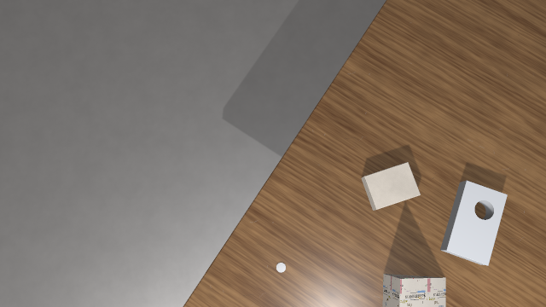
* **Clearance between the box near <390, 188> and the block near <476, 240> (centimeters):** 7.2
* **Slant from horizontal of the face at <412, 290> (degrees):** 44
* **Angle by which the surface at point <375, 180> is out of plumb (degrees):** 90
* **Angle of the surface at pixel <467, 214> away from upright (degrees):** 90
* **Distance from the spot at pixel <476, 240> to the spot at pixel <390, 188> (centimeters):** 17.7
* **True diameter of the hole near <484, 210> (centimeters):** 3.5
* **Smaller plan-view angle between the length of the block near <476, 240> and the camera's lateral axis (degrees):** 70
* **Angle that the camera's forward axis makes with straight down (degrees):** 10
